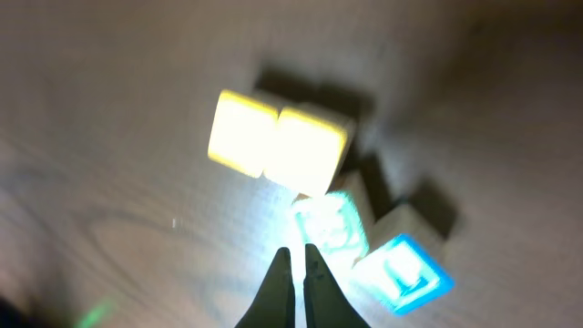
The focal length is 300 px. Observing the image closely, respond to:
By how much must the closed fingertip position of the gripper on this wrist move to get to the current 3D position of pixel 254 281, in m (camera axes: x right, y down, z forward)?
(-0.022, 0.042, 0.097)

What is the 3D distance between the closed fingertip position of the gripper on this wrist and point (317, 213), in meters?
0.04

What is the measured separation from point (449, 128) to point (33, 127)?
11.34 inches

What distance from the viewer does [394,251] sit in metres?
0.12

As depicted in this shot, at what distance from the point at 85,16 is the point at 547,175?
26.3 cm

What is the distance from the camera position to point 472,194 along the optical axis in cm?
13.5

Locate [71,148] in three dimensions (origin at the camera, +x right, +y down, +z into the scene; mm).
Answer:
(-163, -10, 219)

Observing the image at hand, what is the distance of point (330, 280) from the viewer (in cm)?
7.0

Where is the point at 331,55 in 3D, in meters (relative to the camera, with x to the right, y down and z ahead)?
(0.020, -0.051, 0.140)

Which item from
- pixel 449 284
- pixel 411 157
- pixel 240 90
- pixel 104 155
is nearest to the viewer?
pixel 449 284

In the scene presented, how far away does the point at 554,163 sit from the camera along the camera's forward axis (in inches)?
4.78

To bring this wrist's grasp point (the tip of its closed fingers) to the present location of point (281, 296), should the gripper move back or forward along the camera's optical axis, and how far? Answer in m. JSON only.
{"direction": "back", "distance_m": 0.031}

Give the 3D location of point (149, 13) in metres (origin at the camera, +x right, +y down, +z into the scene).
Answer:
(-0.079, -0.085, 0.168)

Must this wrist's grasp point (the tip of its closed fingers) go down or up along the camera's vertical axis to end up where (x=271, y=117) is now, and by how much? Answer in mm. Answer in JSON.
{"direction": "up", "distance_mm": 54}

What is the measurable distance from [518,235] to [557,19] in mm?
90

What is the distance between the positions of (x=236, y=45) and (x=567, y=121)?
151 mm

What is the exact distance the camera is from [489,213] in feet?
0.44

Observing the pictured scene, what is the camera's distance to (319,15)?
0.14m

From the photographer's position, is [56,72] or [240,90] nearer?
[240,90]

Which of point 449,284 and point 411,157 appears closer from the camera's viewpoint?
point 449,284

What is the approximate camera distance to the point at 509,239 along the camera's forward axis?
0.441ft

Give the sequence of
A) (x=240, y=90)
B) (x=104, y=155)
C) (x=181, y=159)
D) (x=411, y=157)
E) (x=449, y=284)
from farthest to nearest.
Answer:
(x=104, y=155) > (x=181, y=159) > (x=240, y=90) > (x=411, y=157) > (x=449, y=284)

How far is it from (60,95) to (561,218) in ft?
0.99

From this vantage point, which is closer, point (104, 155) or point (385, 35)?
point (385, 35)

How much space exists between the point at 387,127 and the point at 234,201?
9.9 cm

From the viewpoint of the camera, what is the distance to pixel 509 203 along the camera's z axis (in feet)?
0.43

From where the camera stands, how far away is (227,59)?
0.521ft
